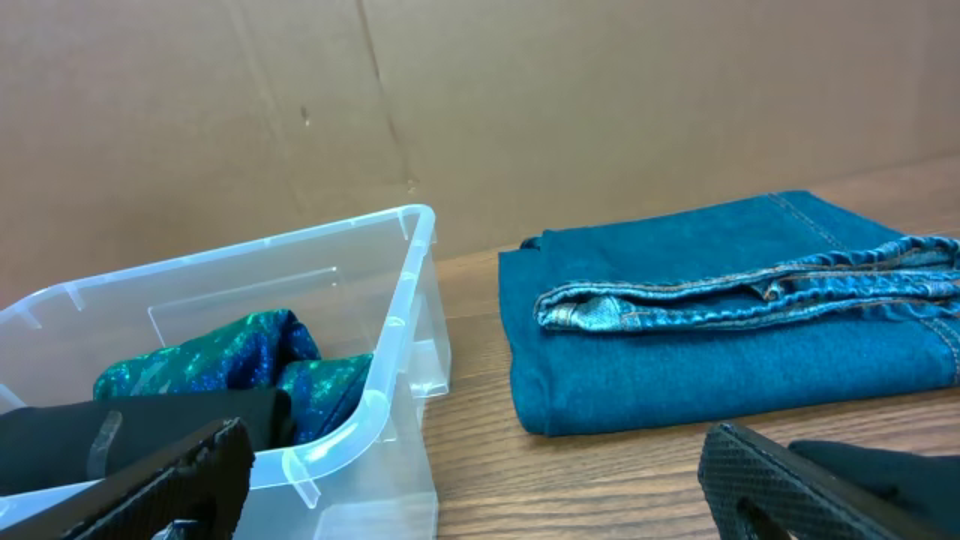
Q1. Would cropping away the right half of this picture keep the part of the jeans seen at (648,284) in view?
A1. no

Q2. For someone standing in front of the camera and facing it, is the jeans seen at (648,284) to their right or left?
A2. left

